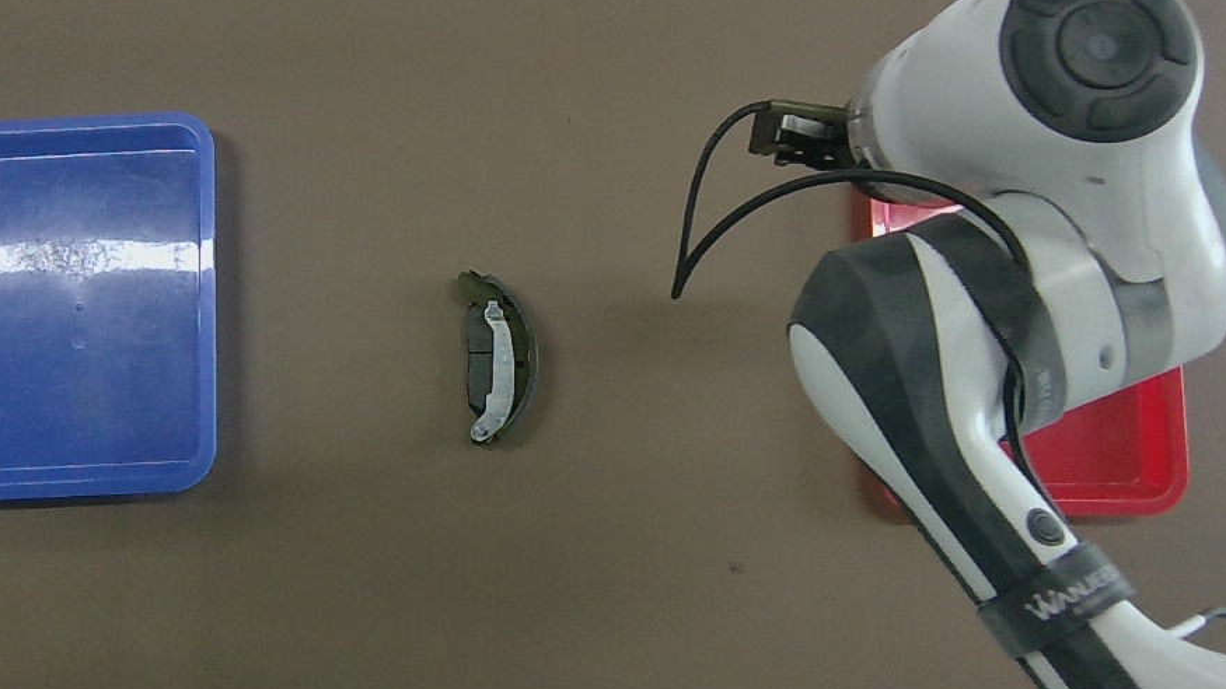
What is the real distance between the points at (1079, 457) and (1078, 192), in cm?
57.0
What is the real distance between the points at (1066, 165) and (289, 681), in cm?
72.3
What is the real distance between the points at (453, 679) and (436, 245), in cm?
37.9
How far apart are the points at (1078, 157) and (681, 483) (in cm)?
54.0
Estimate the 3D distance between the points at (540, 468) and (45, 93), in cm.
57.1
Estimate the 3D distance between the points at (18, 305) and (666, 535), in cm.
60.9
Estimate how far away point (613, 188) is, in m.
0.877
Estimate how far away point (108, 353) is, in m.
0.850
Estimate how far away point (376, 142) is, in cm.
87.9
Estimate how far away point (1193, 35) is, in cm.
33.9
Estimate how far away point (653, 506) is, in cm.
84.3
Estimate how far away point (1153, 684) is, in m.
0.327
